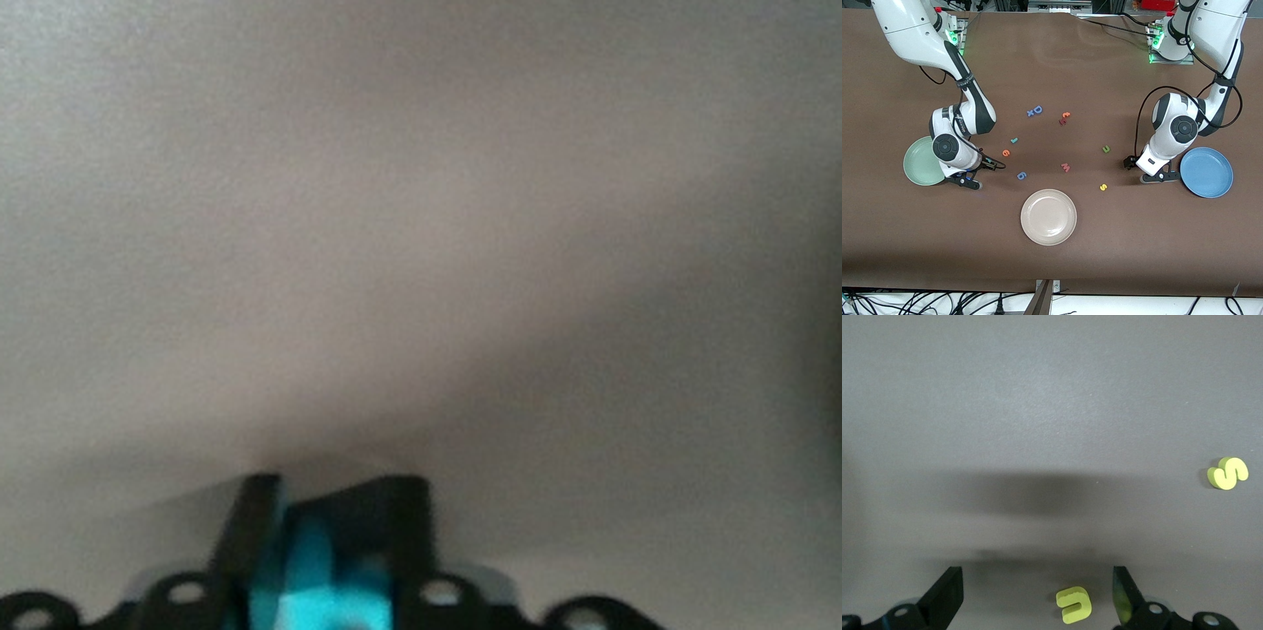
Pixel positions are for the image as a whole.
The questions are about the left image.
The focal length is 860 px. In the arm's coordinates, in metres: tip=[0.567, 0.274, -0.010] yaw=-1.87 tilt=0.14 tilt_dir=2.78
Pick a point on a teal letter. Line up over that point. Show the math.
Teal letter: at (325, 626)
Going straight down, the gripper lands at: (342, 531)
Offset right in the image ~ -0.001 m
Offset up in the image ~ -0.003 m
Image right, in the arm's axes = (cos(yaw), sin(yaw)) = (cos(-1.87), sin(-1.87)) = (-0.295, -0.956)
Image up, in the arm's axes = (-sin(yaw), cos(yaw)) = (0.956, -0.295)
Move = offset right * image right + offset up * image up = -0.001 * (-0.295, -0.956) + (-0.003) * (0.956, -0.295) = (-0.003, 0.002) m
New position = tip + move = (0.567, 0.274) + (-0.003, 0.002) = (0.564, 0.276) m
Distance to move = sqrt((-0.003)**2 + 0.002**2) = 0.004 m
Already lined up (within 0.02 m)? 0.004 < 0.02, so yes
